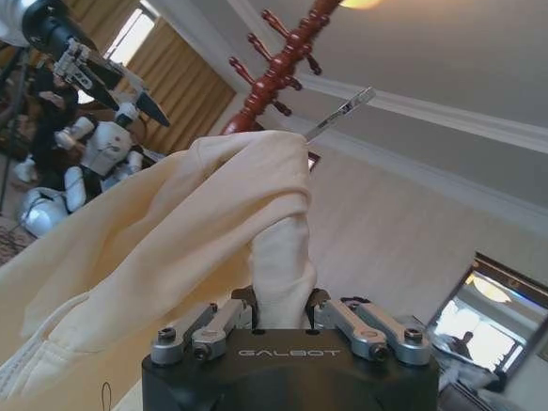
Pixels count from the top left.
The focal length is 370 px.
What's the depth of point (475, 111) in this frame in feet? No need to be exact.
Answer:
10 feet.
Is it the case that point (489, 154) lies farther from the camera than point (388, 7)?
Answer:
Yes.
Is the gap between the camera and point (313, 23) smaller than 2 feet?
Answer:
No.
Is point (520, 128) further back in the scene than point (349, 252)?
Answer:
No.
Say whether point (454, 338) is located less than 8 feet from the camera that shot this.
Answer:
No.
